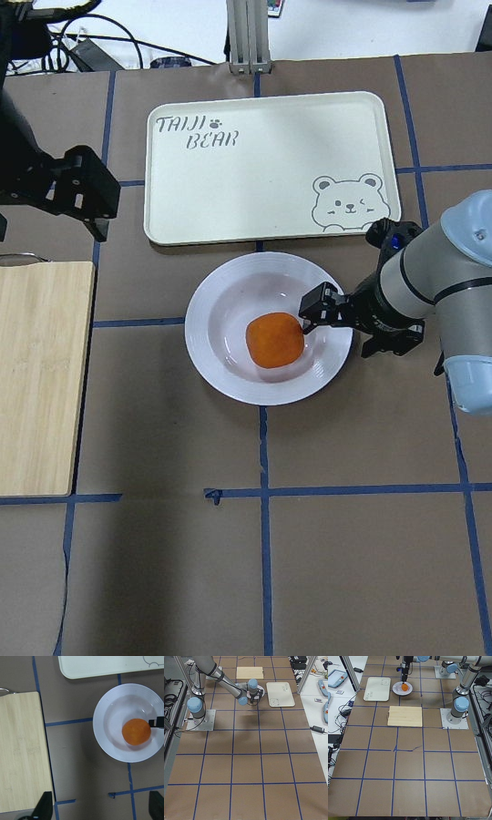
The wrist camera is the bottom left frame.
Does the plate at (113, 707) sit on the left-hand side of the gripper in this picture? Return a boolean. false
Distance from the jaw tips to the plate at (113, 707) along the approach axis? 318 millimeters from the fingertips.
